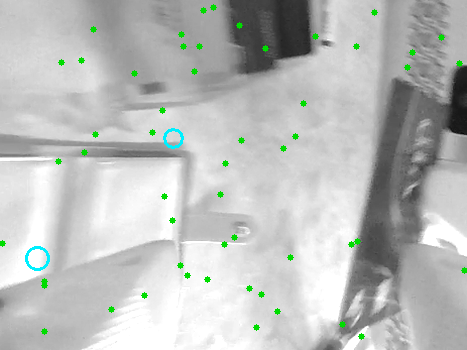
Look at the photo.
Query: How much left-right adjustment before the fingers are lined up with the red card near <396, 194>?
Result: 1.4 inches right.
